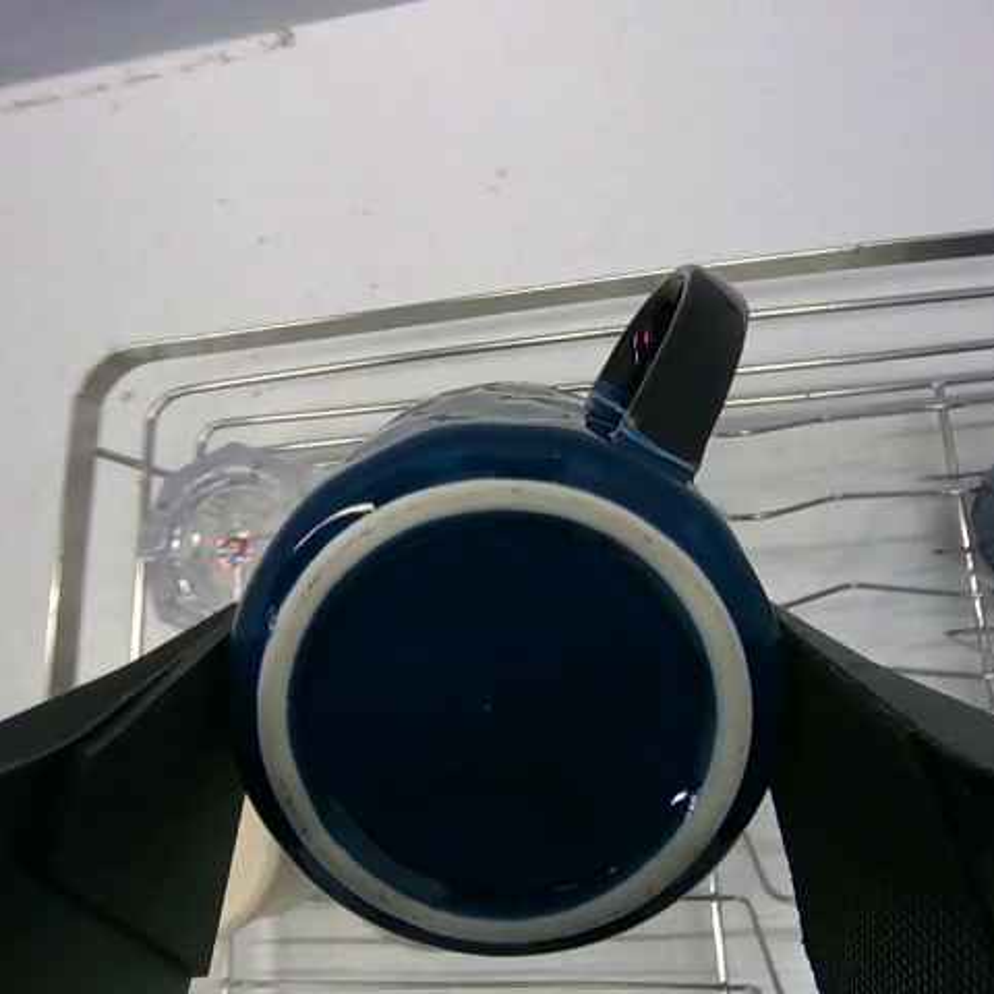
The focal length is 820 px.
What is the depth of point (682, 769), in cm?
10.8
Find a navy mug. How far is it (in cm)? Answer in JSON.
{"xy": [506, 705], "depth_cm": 10.7}
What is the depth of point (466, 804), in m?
0.11
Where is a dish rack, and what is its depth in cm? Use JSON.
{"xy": [92, 446], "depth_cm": 28.7}
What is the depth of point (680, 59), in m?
0.41
